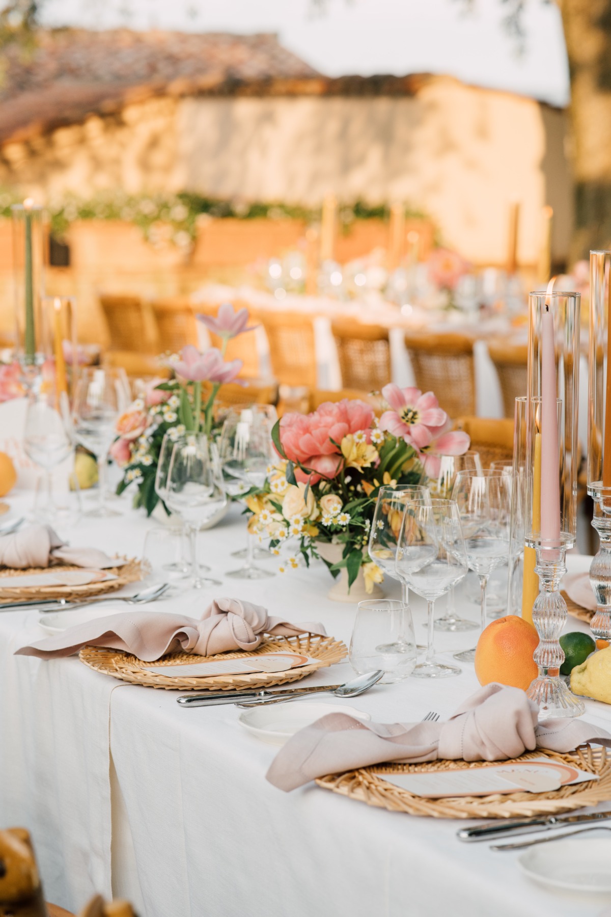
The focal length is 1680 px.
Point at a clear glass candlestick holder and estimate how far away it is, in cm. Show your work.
Position in the image: (549, 637)
Edges: (547, 544), (554, 718)
Size in pixels = sqrt((554 - 547)^2 + (718 - 544)^2) = 174 px
Real size ≈ 20.0 cm
Distance = focal length * real size / size in pixels = 1680 * 20.0 / 174 = 193.1 cm
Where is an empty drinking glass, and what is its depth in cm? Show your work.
Position in the image: (483, 527)
Edges: (471, 661), (485, 470)
Size in pixels = sqrt((485 - 471)^2 + (661 - 470)^2) = 192 px
Real size ≈ 25.5 cm
Distance = focal length * real size / size in pixels = 1680 * 25.5 / 192 = 223.1 cm
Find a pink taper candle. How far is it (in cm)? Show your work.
Position in the image: (549, 433)
Edges: (547, 304), (551, 541)
Size in pixels = sqrt((551 - 547)^2 + (541 - 304)^2) = 237 px
Real size ≈ 26.5 cm
Distance = focal length * real size / size in pixels = 1680 * 26.5 / 237 = 187.8 cm
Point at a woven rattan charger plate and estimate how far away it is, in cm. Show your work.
Position in the image: (218, 681)
Edges: (86, 665), (342, 657)
Size in pixels = sqrt((342 - 86)^2 + (665 - 657)^2) = 256 px
Real size ≈ 31.6 cm
Distance = focal length * real size / size in pixels = 1680 * 31.6 / 256 = 207.4 cm
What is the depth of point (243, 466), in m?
2.616
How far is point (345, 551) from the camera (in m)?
2.388
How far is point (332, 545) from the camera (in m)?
2.422
